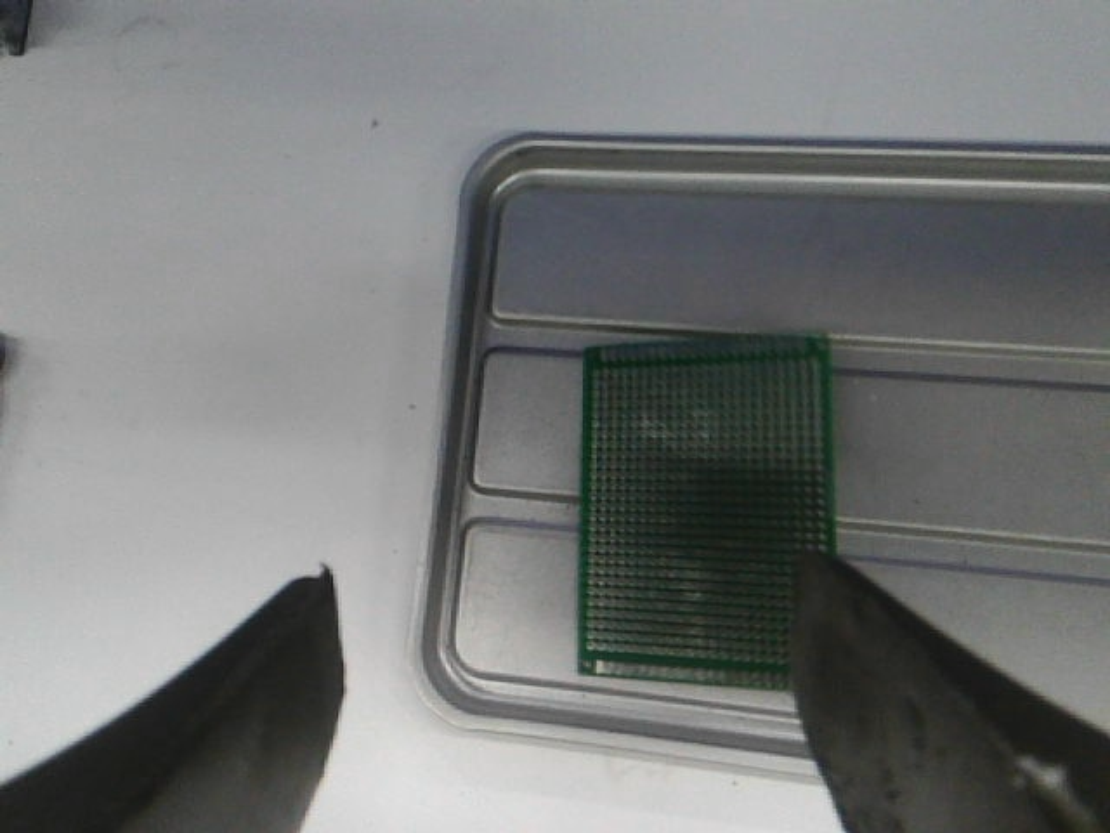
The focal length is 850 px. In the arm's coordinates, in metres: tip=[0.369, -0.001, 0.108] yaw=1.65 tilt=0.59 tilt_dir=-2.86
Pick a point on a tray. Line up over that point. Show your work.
Tray: pixel (949, 268)
Going straight down, the gripper lands at: (624, 609)
Offset right in the image ~ 0.084 m
Offset up in the image ~ 0.082 m
Image right, in the arm's axes = (cos(yaw), sin(yaw)) = (cos(1.65), sin(1.65)) = (-0.079, 0.997)
Image up, in the arm's axes = (-sin(yaw), cos(yaw)) = (-0.997, -0.079)
Move = offset right * image right + offset up * image up = 0.084 * (-0.079, 0.997) + 0.082 * (-0.997, -0.079) = (-0.088, 0.077) m
Target = tip + move = (0.369, -0.001) + (-0.088, 0.077) = (0.281, 0.076) m
Distance to move = sqrt((-0.088)**2 + 0.077**2) = 0.117 m
Lined up already (within 0.02 m)? 0.117 >= 0.02, so no
